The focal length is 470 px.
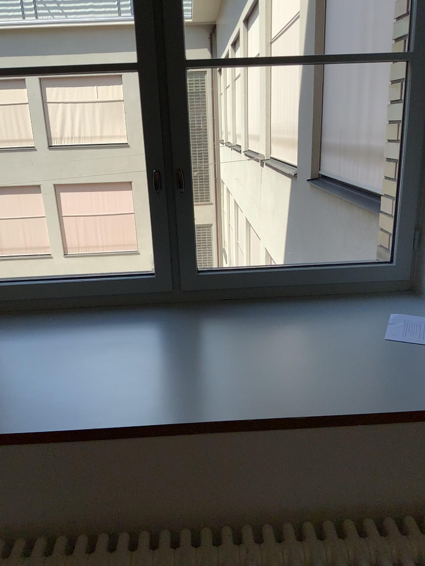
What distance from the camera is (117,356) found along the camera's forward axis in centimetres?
133

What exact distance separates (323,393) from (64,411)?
23.6 inches

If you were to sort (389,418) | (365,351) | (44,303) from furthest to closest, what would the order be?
(44,303)
(365,351)
(389,418)

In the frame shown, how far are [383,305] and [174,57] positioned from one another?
108 centimetres

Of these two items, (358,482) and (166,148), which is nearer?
(358,482)

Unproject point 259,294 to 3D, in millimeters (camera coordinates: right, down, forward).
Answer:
(176, 64, 1745)

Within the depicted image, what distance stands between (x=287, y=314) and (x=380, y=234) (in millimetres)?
678

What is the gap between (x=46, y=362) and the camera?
1309mm

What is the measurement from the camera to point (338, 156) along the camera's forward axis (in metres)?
4.03

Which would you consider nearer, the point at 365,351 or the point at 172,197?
the point at 365,351

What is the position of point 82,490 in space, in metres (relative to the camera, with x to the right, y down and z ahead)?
(-0.30, 0.49, 1.08)

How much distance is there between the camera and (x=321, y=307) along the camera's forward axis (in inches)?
64.6

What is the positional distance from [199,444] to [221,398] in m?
0.12

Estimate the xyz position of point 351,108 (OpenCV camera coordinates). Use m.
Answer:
(1.17, -1.40, 3.91)

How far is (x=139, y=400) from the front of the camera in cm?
110

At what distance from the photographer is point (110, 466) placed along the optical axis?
1062mm

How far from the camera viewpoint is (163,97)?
4.95ft

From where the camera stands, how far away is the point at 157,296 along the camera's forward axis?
1716 millimetres

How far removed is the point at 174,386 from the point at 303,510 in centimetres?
42

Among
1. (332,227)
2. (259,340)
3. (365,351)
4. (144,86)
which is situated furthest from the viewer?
(332,227)

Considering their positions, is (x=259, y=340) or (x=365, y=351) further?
(x=259, y=340)

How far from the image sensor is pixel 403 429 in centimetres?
106

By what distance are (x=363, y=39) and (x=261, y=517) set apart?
11.9 ft
